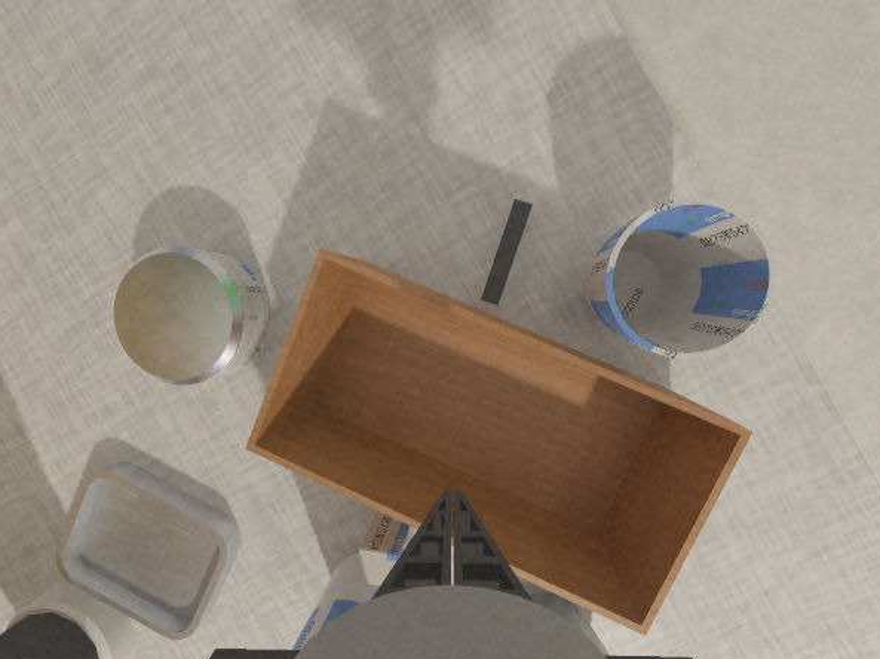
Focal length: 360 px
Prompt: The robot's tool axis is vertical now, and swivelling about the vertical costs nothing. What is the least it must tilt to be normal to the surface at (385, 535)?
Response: 90°.

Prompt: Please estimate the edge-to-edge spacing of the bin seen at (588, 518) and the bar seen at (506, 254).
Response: 6 mm.

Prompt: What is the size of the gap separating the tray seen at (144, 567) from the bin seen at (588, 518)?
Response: 104 mm.

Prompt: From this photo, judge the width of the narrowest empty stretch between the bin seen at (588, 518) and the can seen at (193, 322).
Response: 45 mm.

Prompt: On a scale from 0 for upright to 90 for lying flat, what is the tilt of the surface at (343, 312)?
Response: 1°.

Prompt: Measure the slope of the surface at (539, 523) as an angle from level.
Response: 90°.

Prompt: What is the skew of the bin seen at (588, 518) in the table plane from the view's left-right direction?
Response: 23°.

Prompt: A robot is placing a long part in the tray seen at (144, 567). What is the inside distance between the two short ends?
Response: 107 mm.

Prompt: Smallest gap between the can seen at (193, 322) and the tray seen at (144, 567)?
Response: 87 mm.

